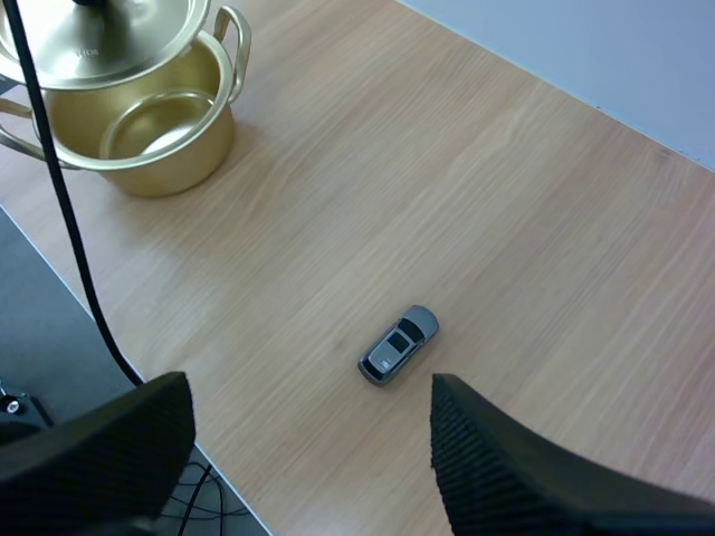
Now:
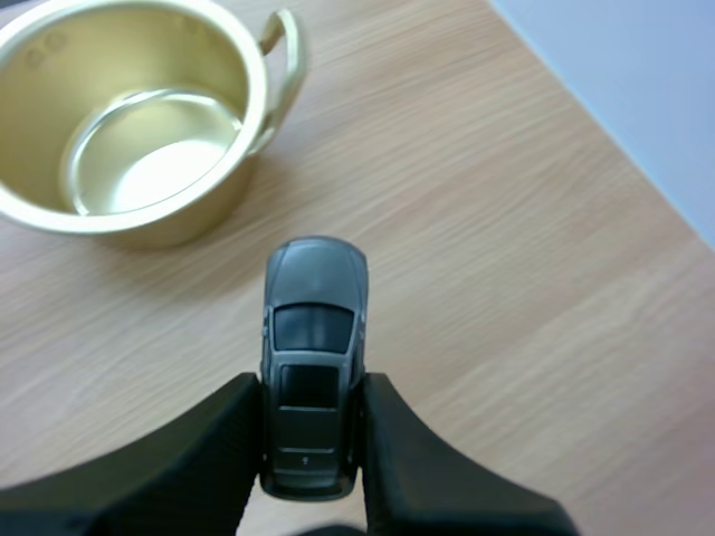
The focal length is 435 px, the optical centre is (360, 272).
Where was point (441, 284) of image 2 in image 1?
[380, 155]
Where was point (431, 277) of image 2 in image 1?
[372, 154]
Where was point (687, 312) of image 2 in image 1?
[547, 124]
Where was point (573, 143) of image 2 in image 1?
[442, 49]
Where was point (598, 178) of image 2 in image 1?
[465, 64]
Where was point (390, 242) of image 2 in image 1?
[338, 142]
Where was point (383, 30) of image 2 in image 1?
[293, 20]
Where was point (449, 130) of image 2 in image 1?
[357, 66]
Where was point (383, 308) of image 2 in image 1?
[346, 180]
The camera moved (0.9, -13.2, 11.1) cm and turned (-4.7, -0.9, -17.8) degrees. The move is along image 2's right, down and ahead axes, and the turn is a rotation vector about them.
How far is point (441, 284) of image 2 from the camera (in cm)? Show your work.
Match in image 1: (380, 155)
Lens distortion: small
Without the rotation = (380, 155) rotated by (4.7, 0.9, 17.8) degrees = (429, 129)
Shift in y = 129 - 284 = -155 px
Pixels from centre = 129 - 272 = -143 px
Depth = (focal length * move down - pixels from centre * move ahead) / shift = (435 * (-13.2) - (-143) * 11.1) / (-155) = (-5742 - (-1587.3)) / (-155) = -4154.7 / (-155) = 26.8 cm
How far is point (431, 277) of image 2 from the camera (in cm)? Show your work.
Match in image 1: (372, 154)
Lens distortion: small
Without the rotation = (372, 154) rotated by (4.7, 0.9, 17.8) degrees = (421, 126)
Shift in y = 126 - 277 = -151 px
Pixels from centre = 126 - 272 = -146 px
Depth = (focal length * move down - pixels from centre * move ahead) / shift = (435 * (-13.2) - (-146) * 11.1) / (-151) = (-5742 - (-1620.6)) / (-151) = -4121.4 / (-151) = 27.3 cm
